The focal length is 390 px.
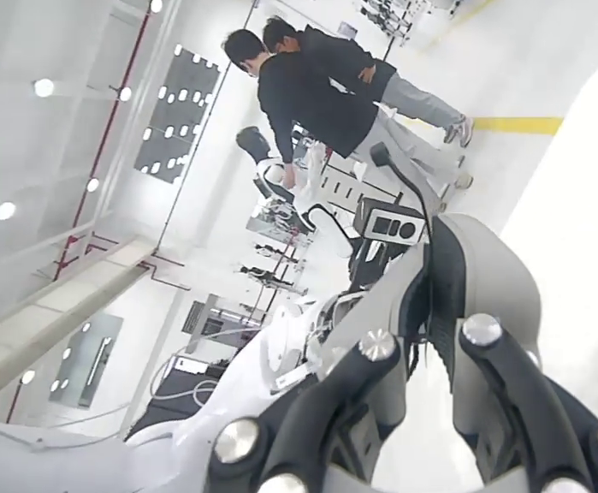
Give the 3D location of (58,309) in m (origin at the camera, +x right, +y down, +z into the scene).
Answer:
(-2.965, 0.833, 6.514)

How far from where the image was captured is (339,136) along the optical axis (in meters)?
2.296

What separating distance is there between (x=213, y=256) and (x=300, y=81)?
5197 millimetres

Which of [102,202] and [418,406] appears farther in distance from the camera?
[102,202]

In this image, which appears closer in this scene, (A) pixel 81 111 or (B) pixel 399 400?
(B) pixel 399 400

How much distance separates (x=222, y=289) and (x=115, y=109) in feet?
10.284

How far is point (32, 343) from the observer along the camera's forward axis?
6.053 meters

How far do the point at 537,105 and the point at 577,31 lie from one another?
1.546 ft

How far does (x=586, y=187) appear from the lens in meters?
0.391

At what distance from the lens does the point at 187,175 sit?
6952mm

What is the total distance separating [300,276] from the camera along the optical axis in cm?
615.6

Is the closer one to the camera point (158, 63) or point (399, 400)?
point (399, 400)

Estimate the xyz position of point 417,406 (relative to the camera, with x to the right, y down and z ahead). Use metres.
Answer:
(0.189, 0.257, 0.585)

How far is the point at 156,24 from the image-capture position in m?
6.701

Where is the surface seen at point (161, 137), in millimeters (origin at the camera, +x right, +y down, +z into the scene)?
(-1967, -1723, 7012)

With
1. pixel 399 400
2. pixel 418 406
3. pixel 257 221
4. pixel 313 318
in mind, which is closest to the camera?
pixel 399 400

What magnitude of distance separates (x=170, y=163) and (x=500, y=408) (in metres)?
7.403

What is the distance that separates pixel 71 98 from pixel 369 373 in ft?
22.859

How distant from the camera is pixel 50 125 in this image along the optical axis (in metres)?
6.087

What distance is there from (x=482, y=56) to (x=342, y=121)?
1.886 metres

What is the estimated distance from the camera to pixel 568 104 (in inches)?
60.81

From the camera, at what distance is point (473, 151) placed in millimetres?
2476

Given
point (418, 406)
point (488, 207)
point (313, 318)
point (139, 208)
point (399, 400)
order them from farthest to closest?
point (139, 208) → point (488, 207) → point (418, 406) → point (313, 318) → point (399, 400)
